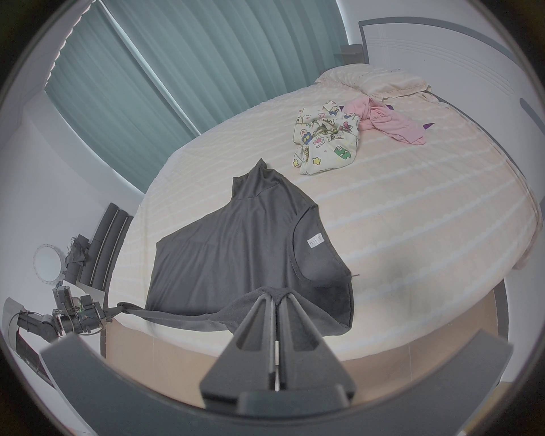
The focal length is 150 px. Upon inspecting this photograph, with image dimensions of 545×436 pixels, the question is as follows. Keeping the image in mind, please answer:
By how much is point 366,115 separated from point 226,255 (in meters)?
0.616

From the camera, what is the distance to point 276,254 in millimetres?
312

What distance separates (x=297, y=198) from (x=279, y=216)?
0.061 meters

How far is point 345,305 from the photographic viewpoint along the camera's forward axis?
21.2cm

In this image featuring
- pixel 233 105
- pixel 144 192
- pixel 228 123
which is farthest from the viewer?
pixel 144 192

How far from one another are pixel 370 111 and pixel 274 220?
0.490 m

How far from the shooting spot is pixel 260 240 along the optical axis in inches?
13.46

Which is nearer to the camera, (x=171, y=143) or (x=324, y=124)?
(x=324, y=124)

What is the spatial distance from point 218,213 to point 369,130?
0.584m

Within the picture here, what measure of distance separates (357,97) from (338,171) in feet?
1.749

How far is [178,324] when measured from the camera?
0.893ft

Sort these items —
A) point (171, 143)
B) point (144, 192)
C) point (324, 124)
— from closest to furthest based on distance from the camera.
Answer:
point (324, 124) → point (171, 143) → point (144, 192)

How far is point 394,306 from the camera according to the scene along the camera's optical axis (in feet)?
0.588

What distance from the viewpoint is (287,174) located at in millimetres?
431

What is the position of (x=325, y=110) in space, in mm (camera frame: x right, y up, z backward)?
(179, 361, -411)

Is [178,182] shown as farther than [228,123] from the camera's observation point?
No

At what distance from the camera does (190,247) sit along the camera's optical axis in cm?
42.3

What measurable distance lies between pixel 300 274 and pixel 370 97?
1.909 ft

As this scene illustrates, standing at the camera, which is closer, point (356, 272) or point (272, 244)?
point (356, 272)

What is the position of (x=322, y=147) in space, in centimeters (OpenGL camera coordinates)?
(13.8, 19.3, -36.6)

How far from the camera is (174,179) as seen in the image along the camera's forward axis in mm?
816

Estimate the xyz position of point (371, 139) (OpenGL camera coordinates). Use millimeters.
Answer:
(320, 253, -382)

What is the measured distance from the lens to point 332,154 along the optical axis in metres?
0.358
